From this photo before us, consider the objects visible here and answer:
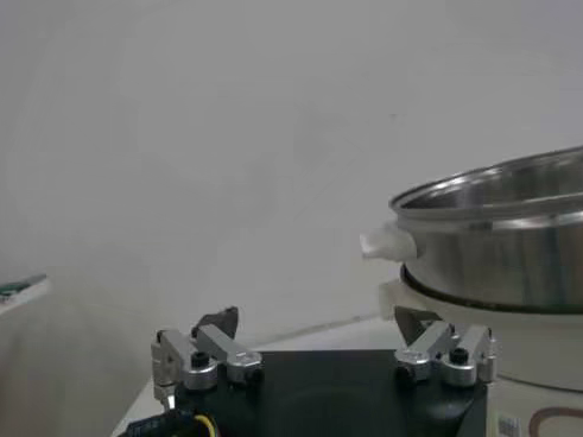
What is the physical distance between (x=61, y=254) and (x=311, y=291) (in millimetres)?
446

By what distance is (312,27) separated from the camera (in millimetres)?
629

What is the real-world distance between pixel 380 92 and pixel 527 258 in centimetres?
45.5

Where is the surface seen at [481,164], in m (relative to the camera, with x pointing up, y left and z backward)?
(0.089, -0.312, -0.641)

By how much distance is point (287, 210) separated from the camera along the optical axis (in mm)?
666

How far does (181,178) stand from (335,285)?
1.053ft

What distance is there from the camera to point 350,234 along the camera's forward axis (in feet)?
2.19

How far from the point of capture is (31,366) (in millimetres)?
715

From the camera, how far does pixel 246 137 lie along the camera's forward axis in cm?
65.3

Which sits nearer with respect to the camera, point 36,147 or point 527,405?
point 527,405

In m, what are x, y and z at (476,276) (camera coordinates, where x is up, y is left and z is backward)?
(-0.040, -0.129, -0.270)

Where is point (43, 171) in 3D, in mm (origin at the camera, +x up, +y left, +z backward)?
(80, 425, -669)

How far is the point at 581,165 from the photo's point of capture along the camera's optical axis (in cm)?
43.1

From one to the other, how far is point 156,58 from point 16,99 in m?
0.25

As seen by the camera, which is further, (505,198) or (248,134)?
(248,134)

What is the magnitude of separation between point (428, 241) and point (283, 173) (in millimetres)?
385

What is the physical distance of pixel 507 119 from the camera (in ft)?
2.06

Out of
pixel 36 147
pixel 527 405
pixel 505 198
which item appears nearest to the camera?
pixel 527 405

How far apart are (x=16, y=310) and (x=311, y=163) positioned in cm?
59.3

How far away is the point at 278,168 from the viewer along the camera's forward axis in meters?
0.66

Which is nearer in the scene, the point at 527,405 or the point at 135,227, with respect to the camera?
the point at 527,405

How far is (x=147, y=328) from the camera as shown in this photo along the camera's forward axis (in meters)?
0.70

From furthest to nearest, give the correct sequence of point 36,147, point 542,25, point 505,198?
point 36,147, point 542,25, point 505,198
